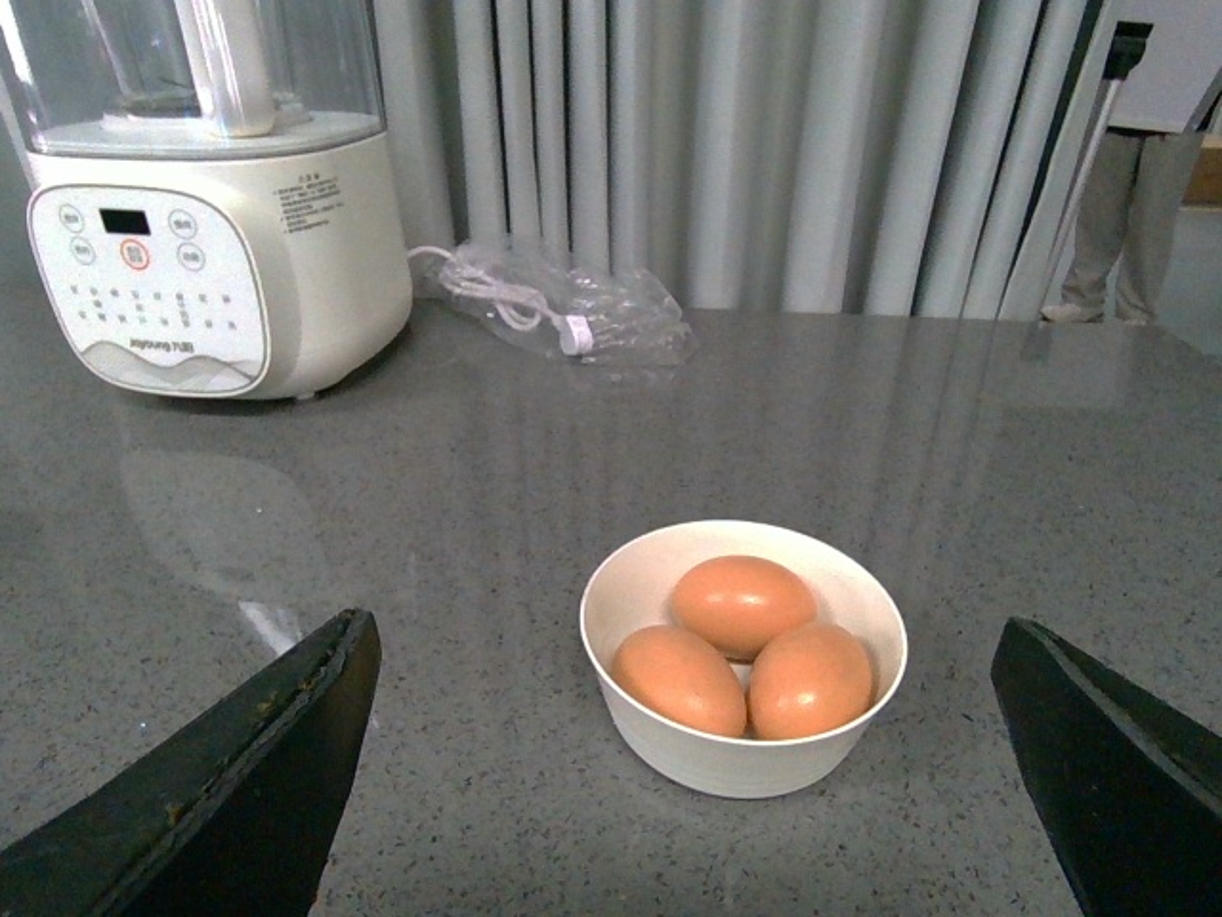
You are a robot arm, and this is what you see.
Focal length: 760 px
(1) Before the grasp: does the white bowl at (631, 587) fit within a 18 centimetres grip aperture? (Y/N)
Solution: Y.
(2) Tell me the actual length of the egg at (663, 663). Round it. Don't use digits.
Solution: Five centimetres.
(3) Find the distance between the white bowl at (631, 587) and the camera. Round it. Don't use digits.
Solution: Thirty-one centimetres.
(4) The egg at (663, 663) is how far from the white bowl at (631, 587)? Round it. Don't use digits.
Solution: Five centimetres.
